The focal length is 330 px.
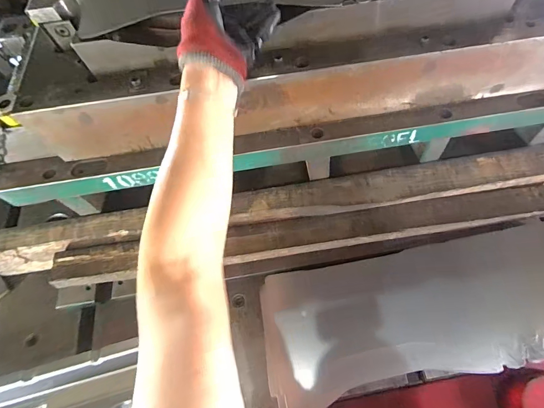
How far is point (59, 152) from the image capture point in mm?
573

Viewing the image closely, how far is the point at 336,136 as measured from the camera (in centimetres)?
57.0

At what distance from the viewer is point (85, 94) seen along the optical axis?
505 millimetres

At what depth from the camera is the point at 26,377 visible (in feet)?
1.97

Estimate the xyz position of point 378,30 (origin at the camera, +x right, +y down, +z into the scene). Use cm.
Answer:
(15.7, -25.5, 47.7)

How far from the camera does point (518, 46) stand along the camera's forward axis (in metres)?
0.47

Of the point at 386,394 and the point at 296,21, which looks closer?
the point at 296,21

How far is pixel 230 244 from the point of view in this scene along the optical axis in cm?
62.1

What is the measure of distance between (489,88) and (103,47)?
1.984 feet

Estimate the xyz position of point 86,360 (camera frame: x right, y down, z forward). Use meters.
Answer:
(-0.321, 0.273, 0.619)

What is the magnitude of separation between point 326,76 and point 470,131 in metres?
0.32

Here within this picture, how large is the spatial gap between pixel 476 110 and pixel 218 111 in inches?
18.81

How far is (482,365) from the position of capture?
0.52m

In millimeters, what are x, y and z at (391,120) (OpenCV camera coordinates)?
(209, -145, 562)

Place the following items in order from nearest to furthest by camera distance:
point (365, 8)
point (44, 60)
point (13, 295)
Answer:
1. point (365, 8)
2. point (44, 60)
3. point (13, 295)

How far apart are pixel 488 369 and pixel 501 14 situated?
1.811 ft

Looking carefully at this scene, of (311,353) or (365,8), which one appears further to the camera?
(311,353)

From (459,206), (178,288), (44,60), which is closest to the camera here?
(178,288)

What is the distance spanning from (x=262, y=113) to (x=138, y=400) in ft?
1.38

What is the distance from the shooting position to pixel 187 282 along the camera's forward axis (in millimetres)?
301

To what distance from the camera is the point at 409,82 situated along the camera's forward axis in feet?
1.65

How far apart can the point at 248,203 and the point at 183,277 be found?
36.2 cm

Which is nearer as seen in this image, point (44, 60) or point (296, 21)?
point (296, 21)
